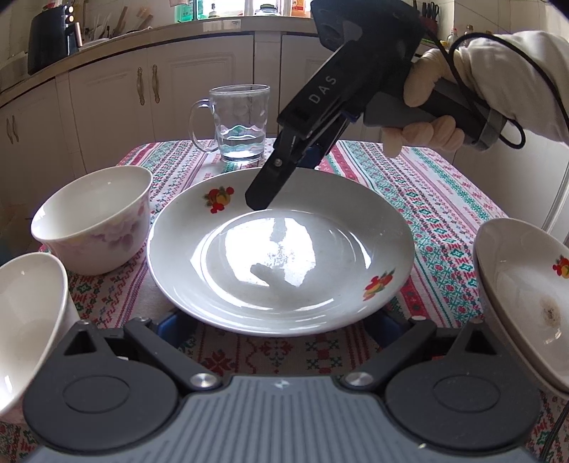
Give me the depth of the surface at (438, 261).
From where the picture was taken, the surface at (438, 261) is about 0.196 meters away.
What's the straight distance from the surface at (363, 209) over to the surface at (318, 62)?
The 3D distance between the surface at (363, 209) and the surface at (318, 62) comes to 0.771 meters.
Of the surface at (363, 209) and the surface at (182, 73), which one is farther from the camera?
Of the surface at (182, 73) and the surface at (363, 209), the more distant from the viewpoint is the surface at (182, 73).
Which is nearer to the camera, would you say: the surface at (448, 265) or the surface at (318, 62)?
When the surface at (448, 265) and the surface at (318, 62) are compared by distance to the camera, the closer is the surface at (448, 265).
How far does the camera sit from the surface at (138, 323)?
The surface at (138, 323) has a depth from the camera of 0.088 meters.
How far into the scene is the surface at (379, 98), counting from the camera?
The surface at (379, 98) lies at roughly 0.163 meters from the camera.
